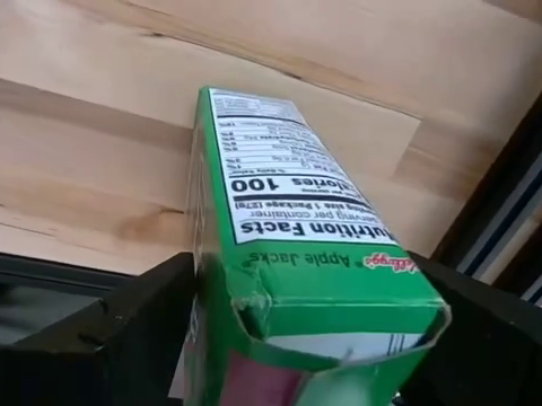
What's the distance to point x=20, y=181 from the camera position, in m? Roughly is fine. 0.18 metres
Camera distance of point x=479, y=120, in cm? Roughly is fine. 19 centimetres
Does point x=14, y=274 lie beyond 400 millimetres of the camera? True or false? False
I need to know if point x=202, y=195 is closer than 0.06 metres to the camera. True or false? False
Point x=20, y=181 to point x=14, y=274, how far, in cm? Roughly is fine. 7 centimetres
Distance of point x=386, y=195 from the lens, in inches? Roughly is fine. 8 inches
